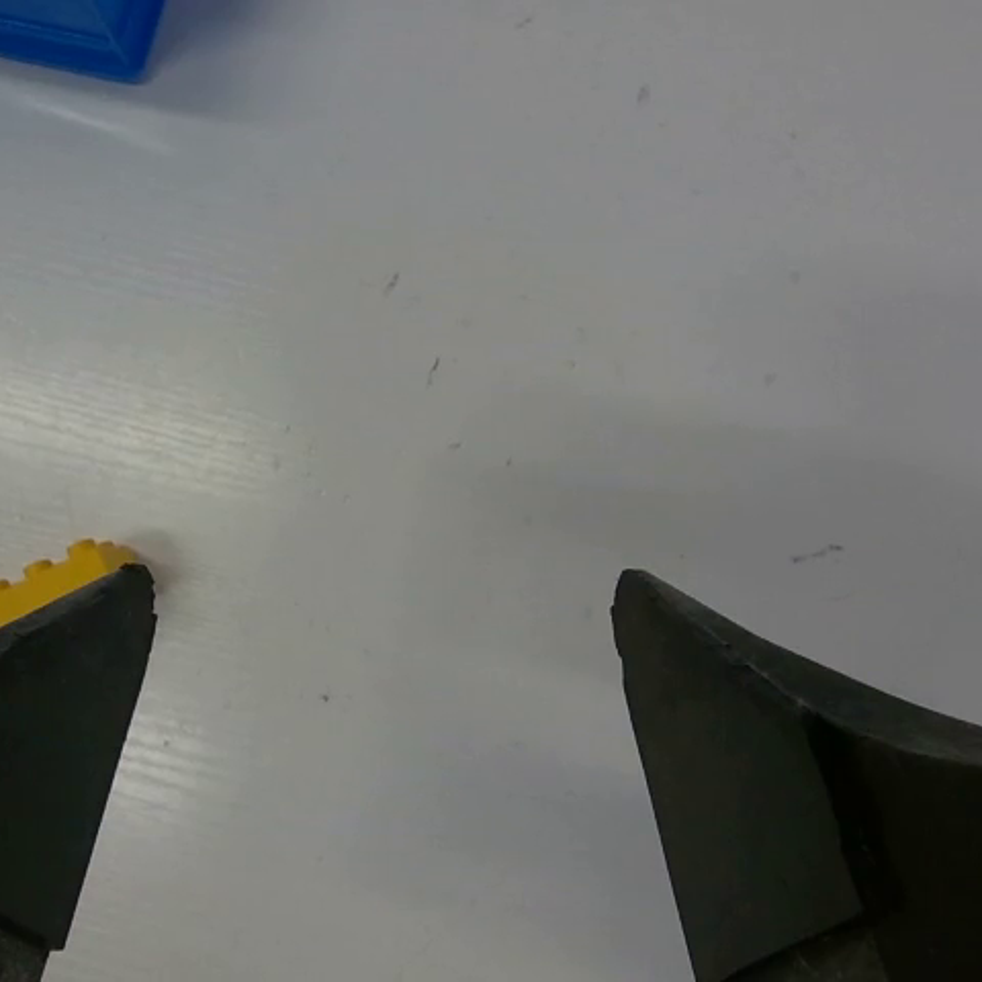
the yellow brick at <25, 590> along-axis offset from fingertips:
6 cm
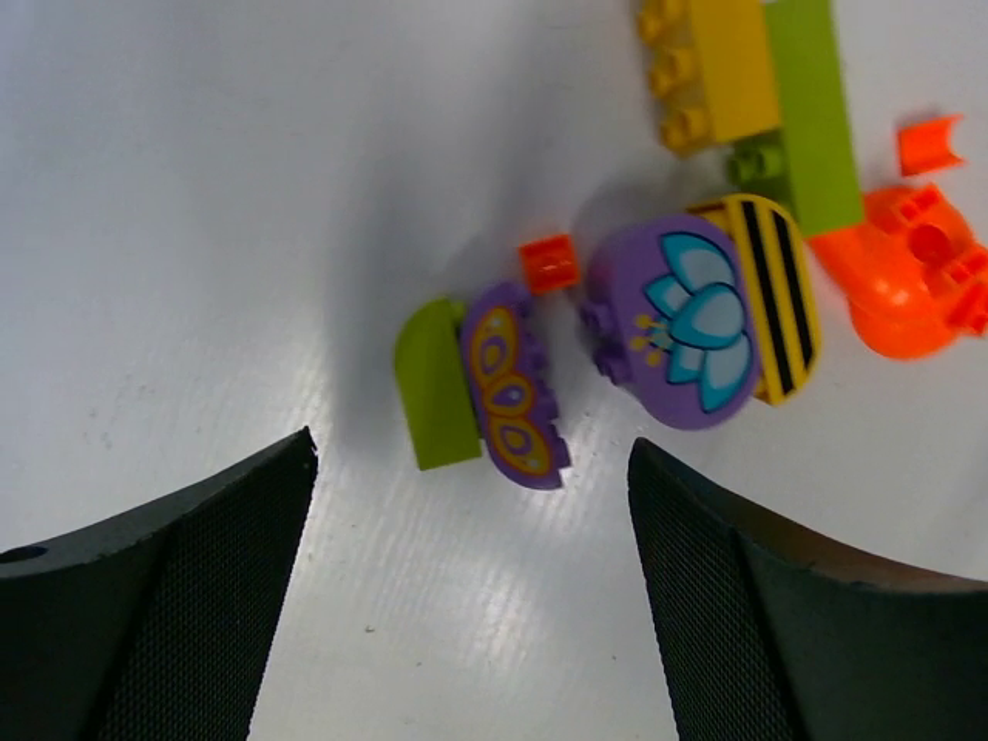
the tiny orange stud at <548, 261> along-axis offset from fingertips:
7 cm
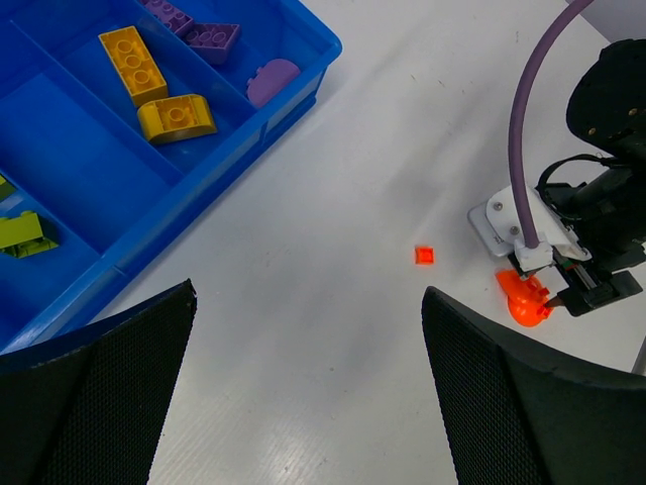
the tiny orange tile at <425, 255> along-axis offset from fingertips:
17 cm
